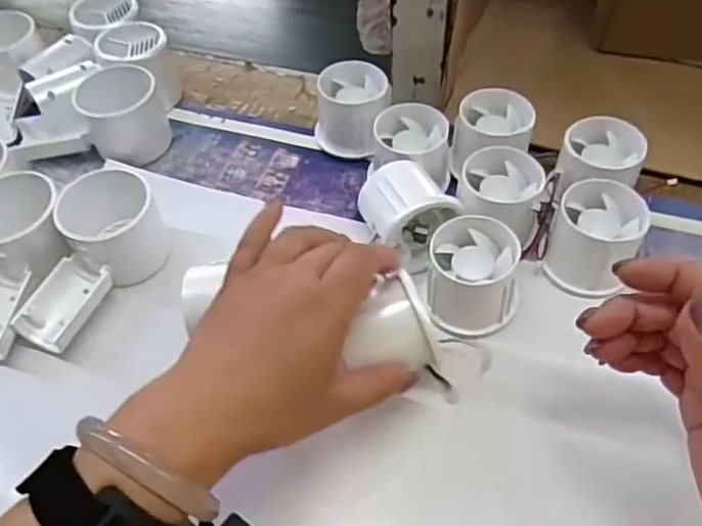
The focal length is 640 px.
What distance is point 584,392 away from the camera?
0.367 metres

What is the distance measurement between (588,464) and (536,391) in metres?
0.048

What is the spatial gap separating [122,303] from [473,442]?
24.0cm

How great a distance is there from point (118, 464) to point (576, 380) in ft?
0.824

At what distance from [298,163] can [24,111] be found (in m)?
0.222

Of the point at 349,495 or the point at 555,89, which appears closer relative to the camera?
the point at 349,495

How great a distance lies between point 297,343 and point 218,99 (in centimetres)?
32.1

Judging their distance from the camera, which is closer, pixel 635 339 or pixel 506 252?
pixel 635 339

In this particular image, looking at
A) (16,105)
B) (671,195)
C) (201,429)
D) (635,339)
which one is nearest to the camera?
(201,429)

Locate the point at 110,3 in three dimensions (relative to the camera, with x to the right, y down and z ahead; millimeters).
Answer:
(-202, -218, 542)

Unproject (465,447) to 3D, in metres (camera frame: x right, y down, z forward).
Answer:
(0.065, 0.106, 0.369)

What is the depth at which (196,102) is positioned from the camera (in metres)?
0.540

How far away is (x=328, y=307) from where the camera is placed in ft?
0.970

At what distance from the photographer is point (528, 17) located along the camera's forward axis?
58.8 cm

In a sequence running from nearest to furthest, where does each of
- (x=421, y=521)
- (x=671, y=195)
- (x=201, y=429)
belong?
(x=201, y=429) → (x=421, y=521) → (x=671, y=195)

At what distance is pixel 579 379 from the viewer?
37.2 centimetres

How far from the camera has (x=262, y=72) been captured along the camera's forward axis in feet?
1.849

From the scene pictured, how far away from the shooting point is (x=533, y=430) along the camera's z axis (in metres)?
0.366

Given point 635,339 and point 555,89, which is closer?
point 635,339

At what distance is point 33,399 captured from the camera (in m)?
0.389

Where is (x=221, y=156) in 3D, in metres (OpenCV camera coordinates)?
(-0.100, -0.083, 0.499)

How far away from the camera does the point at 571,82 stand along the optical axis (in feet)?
1.823

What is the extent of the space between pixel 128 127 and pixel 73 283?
127mm
